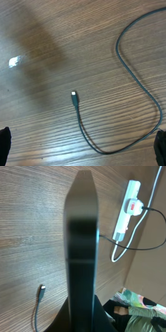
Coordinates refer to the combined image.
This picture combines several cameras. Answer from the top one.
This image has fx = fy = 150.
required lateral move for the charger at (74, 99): left
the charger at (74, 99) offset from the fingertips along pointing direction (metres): 0.206
